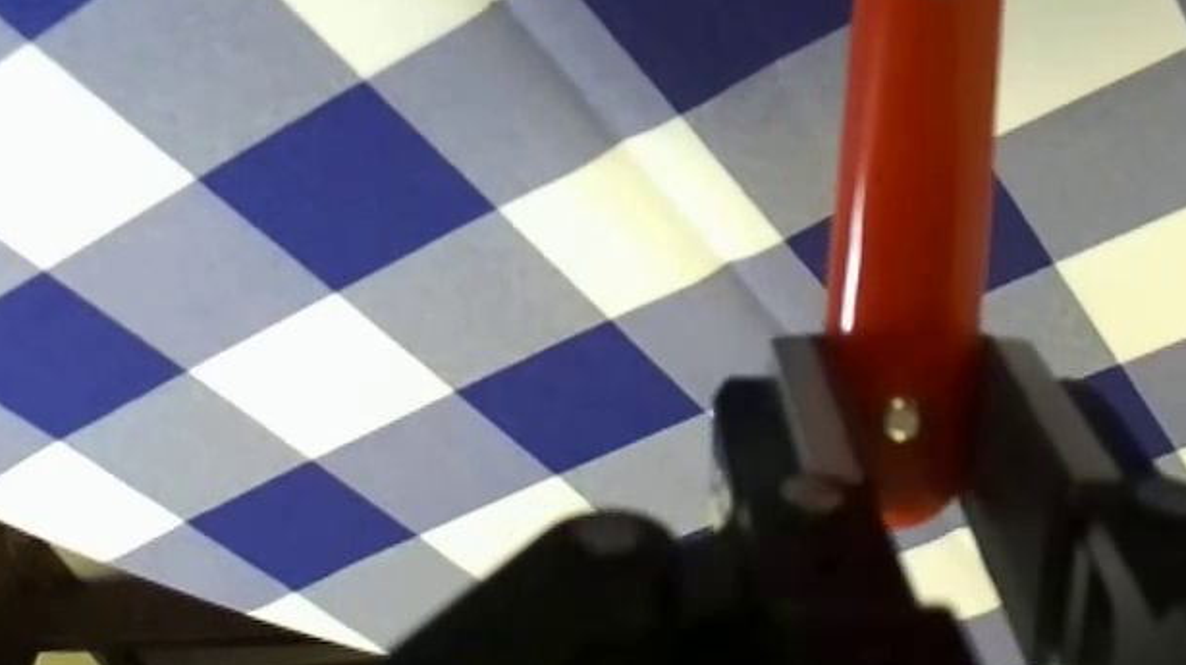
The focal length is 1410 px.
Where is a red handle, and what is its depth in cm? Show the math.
Position in the image: (907, 266)
Endpoints: (843, 134), (993, 146)
Apparent size = √((993 - 843)² + (146 - 134)²) = 150 px
Actual size ≈ 1.6 cm
Distance from the camera = focal length × actual size / apparent size = 1410 × 1.6 / 150 = 15.0 cm
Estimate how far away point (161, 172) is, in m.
0.28
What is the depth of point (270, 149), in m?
0.28
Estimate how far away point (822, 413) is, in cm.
14.8
